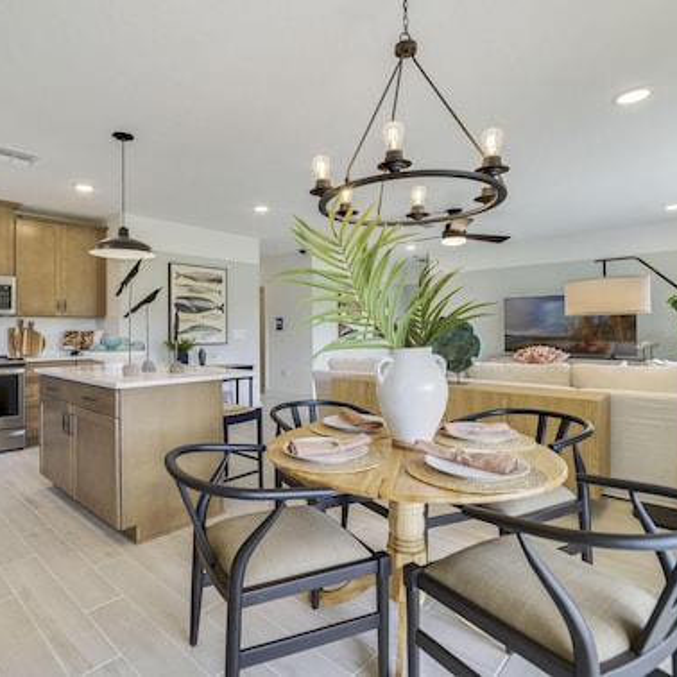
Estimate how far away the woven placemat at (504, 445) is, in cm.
166.4
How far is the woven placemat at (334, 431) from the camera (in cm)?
183.4
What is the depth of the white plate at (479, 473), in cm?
131.3
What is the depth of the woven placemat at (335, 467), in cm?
141.2
